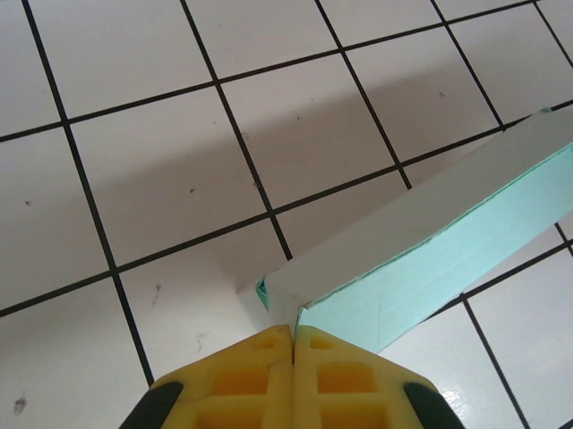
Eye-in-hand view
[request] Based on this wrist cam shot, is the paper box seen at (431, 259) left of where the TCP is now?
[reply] No.
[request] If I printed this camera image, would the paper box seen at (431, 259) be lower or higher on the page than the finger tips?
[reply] Higher.
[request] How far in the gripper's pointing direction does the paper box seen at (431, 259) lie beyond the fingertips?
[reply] 36 millimeters forward.
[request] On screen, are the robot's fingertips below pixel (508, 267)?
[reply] Yes.
